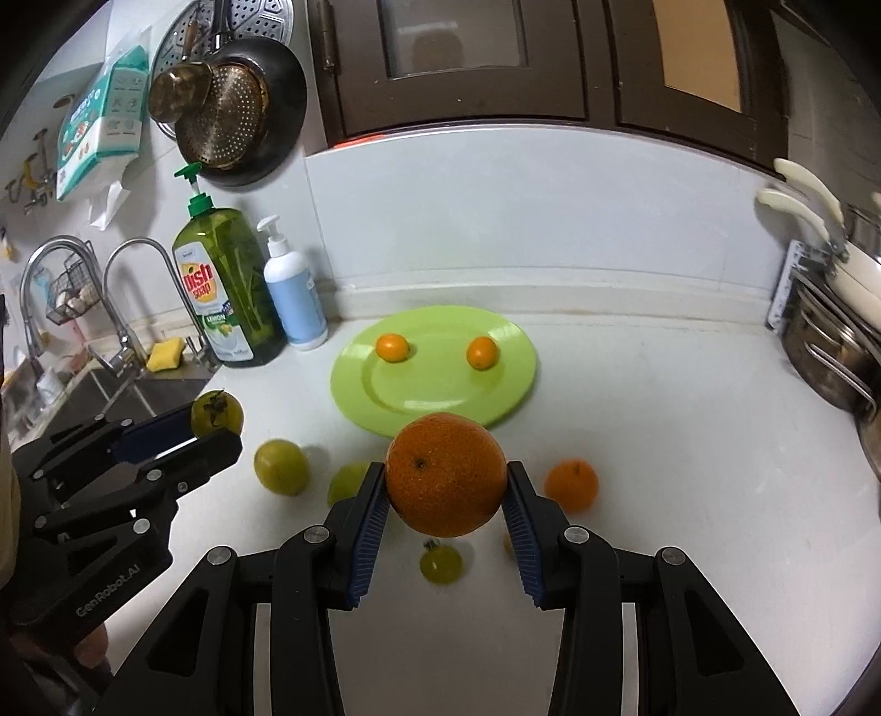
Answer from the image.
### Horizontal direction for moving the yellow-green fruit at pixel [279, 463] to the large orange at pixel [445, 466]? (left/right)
right

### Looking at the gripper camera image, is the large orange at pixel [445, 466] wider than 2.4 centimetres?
Yes.

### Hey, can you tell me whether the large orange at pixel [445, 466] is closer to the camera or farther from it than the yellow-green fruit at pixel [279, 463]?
closer

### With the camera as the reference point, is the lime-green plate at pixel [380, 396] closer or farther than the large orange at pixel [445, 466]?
farther

